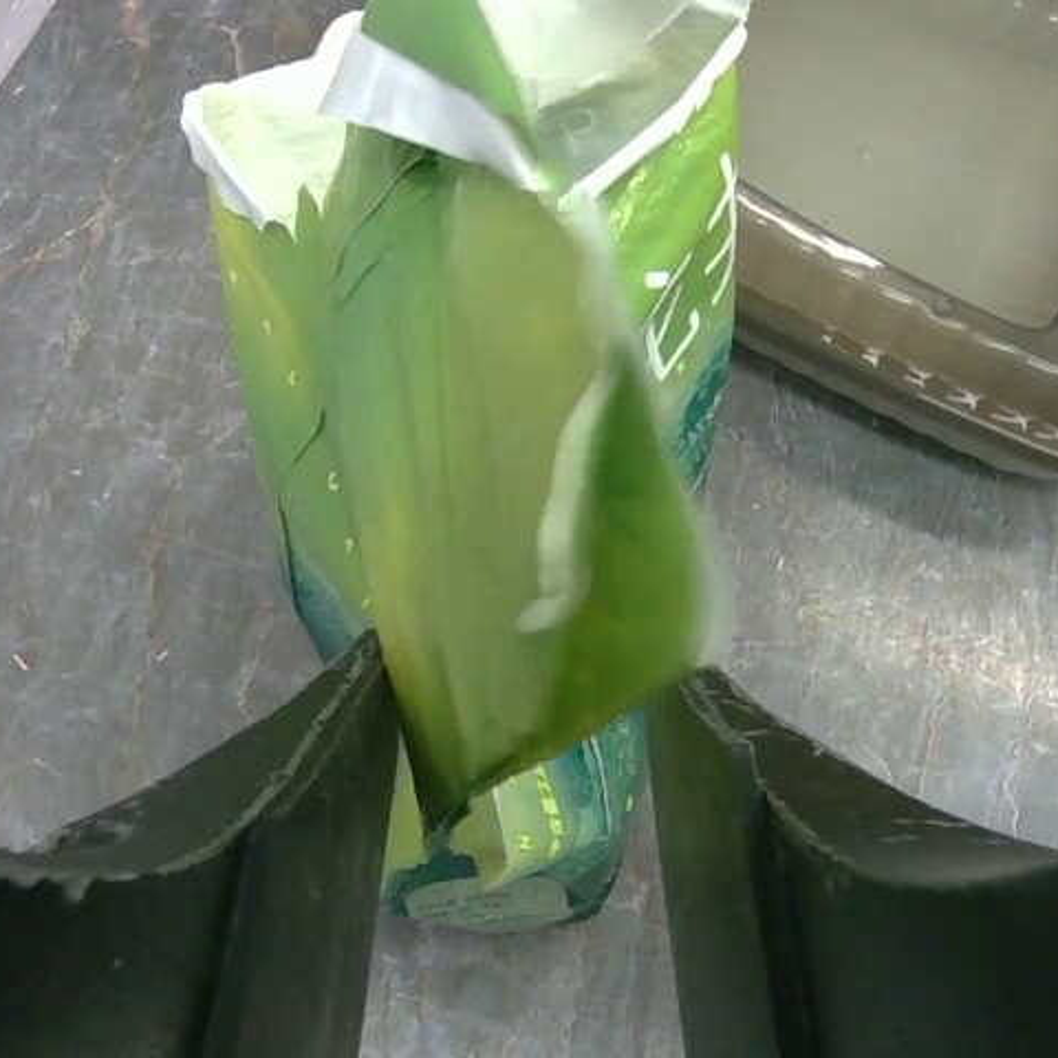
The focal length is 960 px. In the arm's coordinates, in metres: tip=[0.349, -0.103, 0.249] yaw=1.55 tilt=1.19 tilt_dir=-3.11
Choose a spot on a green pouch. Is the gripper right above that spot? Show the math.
Green pouch: at (607, 133)
Where the gripper would land: (524, 650)
Gap right in the picture ≈ 0.015 m
Gap up in the picture ≈ 0.100 m
Picture right, in the arm's axes = (cos(yaw), sin(yaw)) = (cos(1.55), sin(1.55)) = (0.021, 1.000)
Picture up, in the arm's axes = (-sin(yaw), cos(yaw)) = (-1.000, 0.021)
Move = gap right * picture right + gap up * picture up = 0.015 * (0.021, 1.000) + 0.100 * (-1.000, 0.021) = (-0.100, 0.017) m
New position = tip + move = (0.349, -0.103) + (-0.100, 0.017) = (0.249, -0.086) m
Length of the move = sqrt((-0.100)^2 + 0.017^2) = 0.101 m
Lined up (within 0.02 m)? 0.101 >= 0.02, so no
